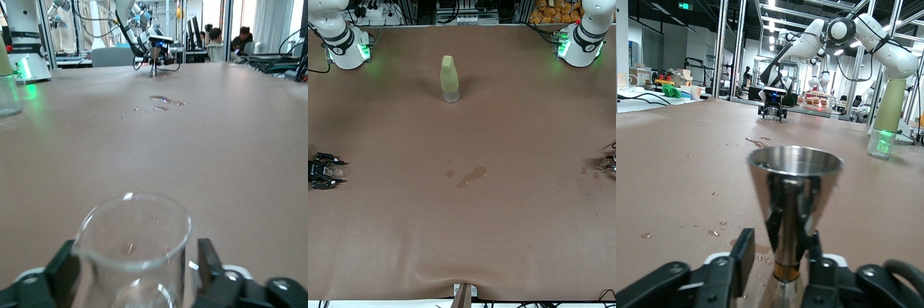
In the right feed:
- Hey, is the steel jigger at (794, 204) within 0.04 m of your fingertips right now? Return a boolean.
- false
